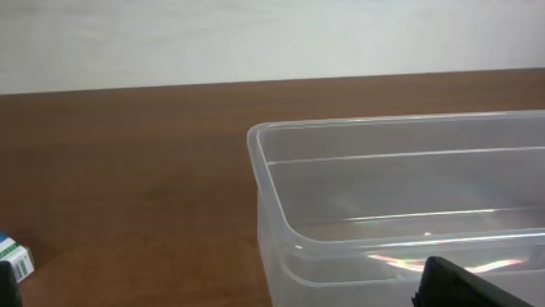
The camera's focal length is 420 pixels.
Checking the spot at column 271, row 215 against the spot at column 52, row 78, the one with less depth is the spot at column 271, row 215.
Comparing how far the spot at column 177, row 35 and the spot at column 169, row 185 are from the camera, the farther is the spot at column 177, row 35.
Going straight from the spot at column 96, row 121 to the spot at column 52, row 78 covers 12.7 cm.
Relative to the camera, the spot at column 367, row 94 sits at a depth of 61.2 cm.
